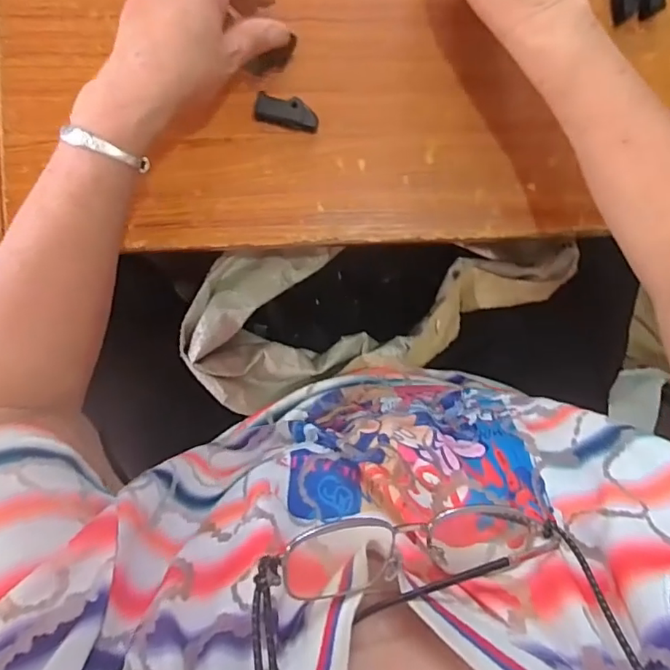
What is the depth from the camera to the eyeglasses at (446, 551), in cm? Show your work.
Opposite edges: (257, 569), (553, 532)
Physical size across the view ≈ 14.2 cm
Size in pixels = √((553 − 257)² + (569 − 532)²) = 298 px
Focal length ≈ 540 px
Distance from the camera = focal length × physical size ÷ size in pixels = 540 × 14.2 ÷ 298 = 25.7 cm
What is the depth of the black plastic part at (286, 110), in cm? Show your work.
Opposite edges: (253, 106), (318, 118)
Physical size across the view ≈ 5.2 cm
Size in pixels = √((318 − 253)² + (118 − 106)²) = 66 px
Distance from the camera = focal length × physical size ÷ size in pixels = 540 × 5.2 ÷ 66 = 42.5 cm
